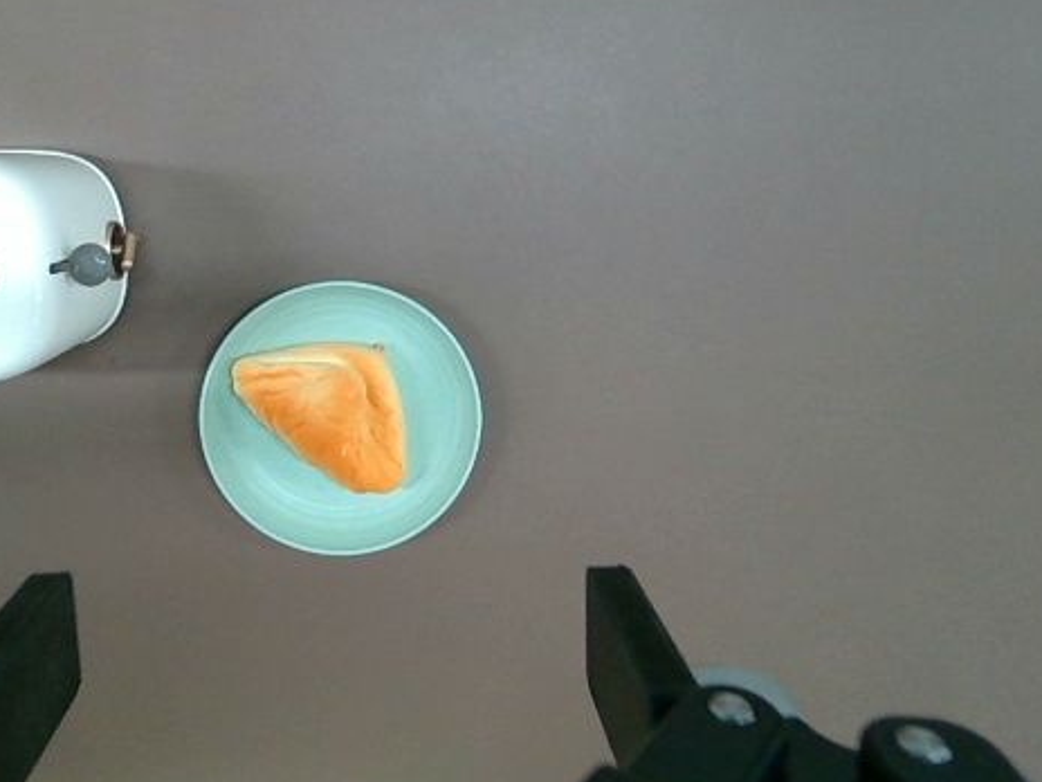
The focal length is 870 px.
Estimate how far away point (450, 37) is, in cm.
61.2
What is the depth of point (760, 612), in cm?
66.1
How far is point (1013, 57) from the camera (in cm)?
62.5
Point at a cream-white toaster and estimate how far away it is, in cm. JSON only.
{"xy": [3, 315], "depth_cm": 46.2}
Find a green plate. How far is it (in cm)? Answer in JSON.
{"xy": [441, 477], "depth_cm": 62.8}
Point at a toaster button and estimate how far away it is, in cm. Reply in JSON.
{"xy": [81, 261], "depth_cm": 49.3}
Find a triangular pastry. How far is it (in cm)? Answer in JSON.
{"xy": [331, 416], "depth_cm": 58.8}
